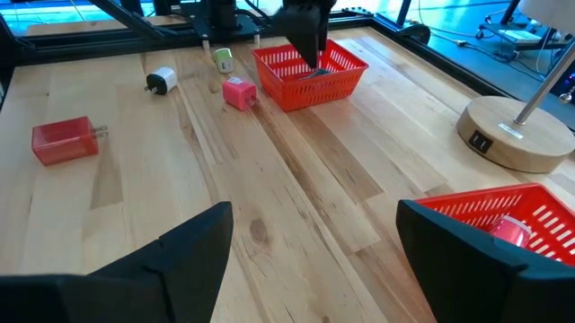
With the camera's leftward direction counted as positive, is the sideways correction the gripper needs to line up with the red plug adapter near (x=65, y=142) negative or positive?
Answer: positive
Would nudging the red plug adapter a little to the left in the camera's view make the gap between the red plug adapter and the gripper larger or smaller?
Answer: larger
